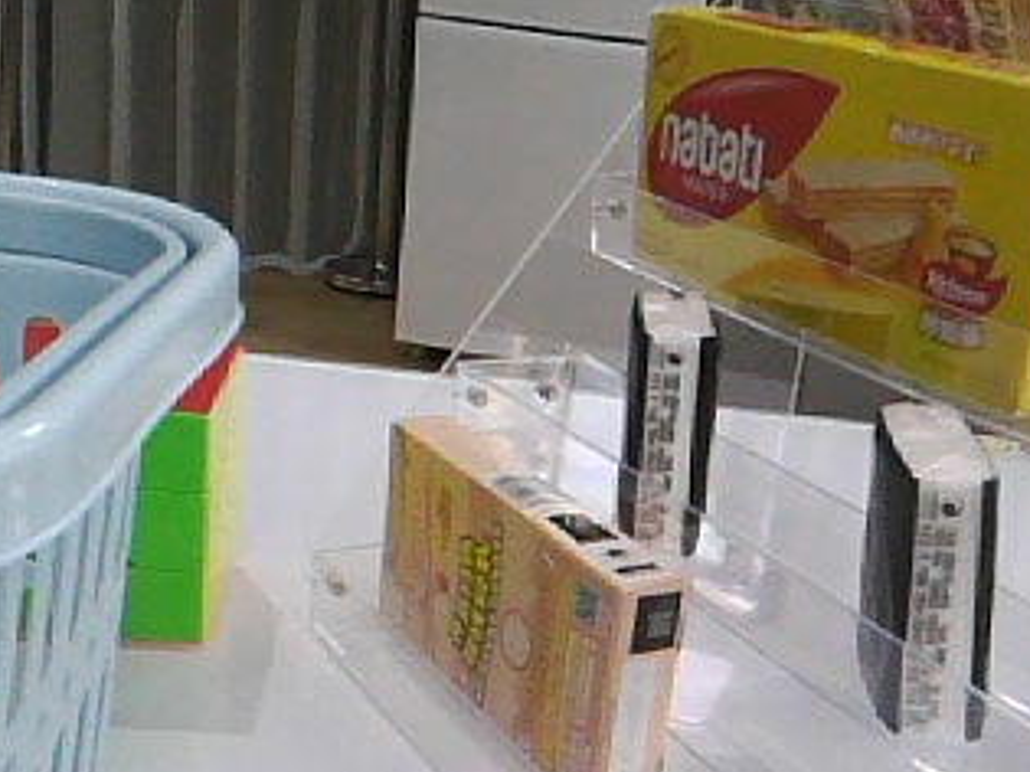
What's the range from the camera to the yellow nabati box? I need it in meters.

approximately 0.468 m

How far from the camera would you say the tissue pack is? I need it in meters.

approximately 0.400 m

Report the longest visible dimension of the tissue pack. I need it in meters.

approximately 0.084 m

Find the distance between the yellow nabati box located at (913, 197) and the coloured cube located at (178, 492). I need it in meters.

approximately 0.265 m

how far is it the tan carton located at (528, 603) to the tissue pack located at (927, 570)
I need it in meters.

approximately 0.143 m

